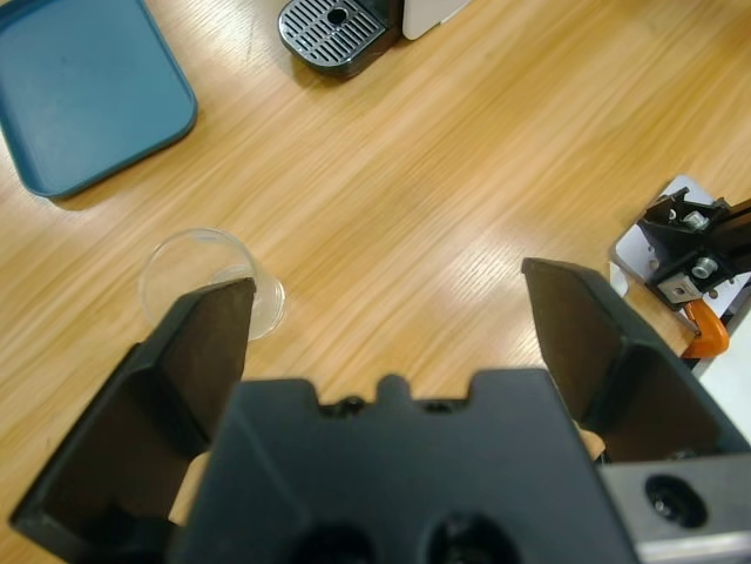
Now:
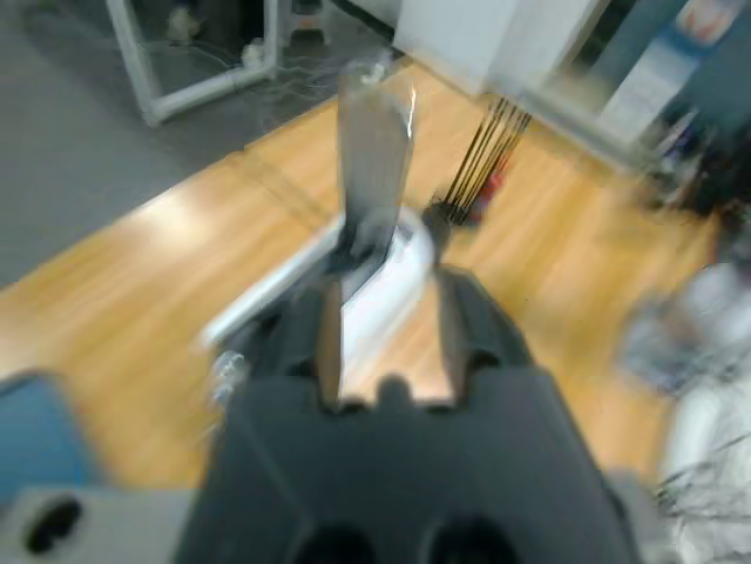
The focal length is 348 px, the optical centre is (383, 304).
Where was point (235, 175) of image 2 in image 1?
out of view
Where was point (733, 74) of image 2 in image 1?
out of view
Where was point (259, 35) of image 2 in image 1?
out of view
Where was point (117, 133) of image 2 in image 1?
out of view
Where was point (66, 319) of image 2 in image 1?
out of view
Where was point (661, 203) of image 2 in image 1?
out of view
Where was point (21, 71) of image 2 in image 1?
out of view
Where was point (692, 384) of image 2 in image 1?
out of view
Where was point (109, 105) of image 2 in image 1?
out of view
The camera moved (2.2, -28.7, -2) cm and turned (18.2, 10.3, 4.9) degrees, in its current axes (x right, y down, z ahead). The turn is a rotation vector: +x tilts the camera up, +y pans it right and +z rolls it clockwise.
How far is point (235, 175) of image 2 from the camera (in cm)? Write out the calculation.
Match in image 1: out of view, so can't triangulate
Depth ~ 57.9 cm
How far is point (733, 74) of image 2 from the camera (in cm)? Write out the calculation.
Match in image 1: out of view, so can't triangulate
Depth ~ 155.7 cm
